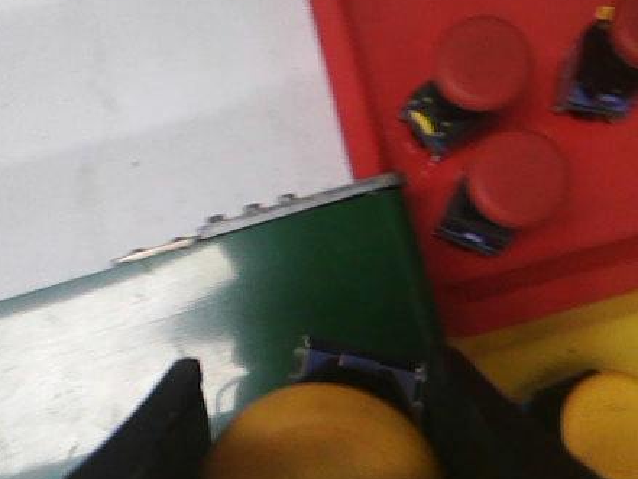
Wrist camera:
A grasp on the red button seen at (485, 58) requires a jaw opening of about 1.4 in.
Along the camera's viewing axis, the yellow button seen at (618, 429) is 9.7 in out.
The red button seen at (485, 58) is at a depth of 10.6 in.
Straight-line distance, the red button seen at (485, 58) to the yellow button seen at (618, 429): 5.5 in.
